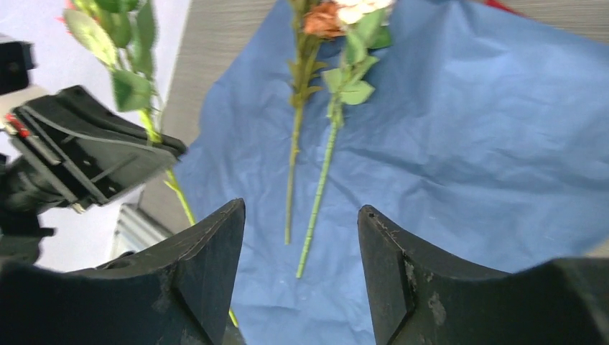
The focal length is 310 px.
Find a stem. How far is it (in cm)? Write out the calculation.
Position in the image: (335, 108)
Edge pixels: (307, 258), (338, 94)
Apparent size = sqrt((338 - 307)^2 + (258 - 94)^2) = 167 px
True size ≈ 23.0 cm
Depth = focal length * true size / apparent size = 310 * 23.0 / 167 = 42.7 cm
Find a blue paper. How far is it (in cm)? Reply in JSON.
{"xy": [472, 151], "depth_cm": 29.8}
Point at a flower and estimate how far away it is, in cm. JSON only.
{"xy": [322, 25], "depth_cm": 40.3}
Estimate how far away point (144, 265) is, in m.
0.07
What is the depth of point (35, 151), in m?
0.25
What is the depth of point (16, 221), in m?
0.31
